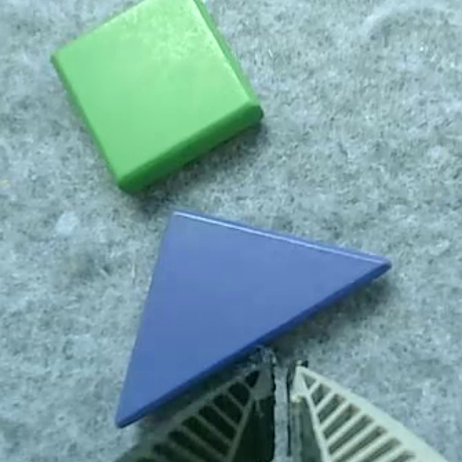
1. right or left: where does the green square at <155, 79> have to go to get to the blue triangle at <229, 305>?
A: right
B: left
A
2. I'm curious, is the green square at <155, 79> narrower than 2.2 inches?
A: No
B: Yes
B
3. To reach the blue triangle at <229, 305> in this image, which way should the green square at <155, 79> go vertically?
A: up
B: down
B
